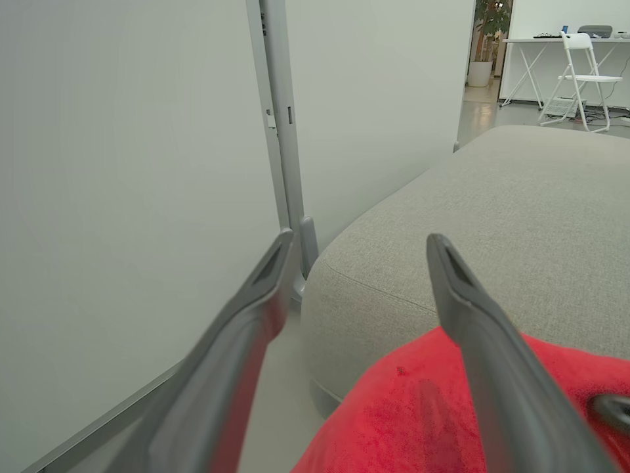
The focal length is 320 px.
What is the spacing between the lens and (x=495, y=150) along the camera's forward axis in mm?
746

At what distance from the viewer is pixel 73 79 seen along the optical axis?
407 mm

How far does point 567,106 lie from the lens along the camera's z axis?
9.706 feet

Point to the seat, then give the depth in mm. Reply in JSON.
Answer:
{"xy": [556, 230], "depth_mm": 410}

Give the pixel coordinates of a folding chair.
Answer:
(579, 73)

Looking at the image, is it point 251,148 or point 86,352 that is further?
point 251,148

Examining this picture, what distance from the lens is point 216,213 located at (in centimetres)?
61.8

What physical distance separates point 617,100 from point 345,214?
374.7 centimetres

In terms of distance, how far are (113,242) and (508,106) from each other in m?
4.540

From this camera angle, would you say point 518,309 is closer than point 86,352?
Yes

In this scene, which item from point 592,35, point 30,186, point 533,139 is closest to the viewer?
point 30,186

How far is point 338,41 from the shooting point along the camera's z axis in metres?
0.692

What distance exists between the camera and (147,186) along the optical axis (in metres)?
0.514

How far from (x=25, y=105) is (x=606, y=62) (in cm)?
430.7

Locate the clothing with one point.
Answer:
(405, 407)

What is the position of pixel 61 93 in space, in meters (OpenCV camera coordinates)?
(-0.306, -0.173, 0.403)

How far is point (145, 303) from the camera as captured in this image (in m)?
0.568

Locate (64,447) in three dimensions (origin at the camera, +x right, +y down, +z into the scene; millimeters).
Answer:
(-397, 336, 538)

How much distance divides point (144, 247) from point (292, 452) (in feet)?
1.368

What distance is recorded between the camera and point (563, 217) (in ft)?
1.425
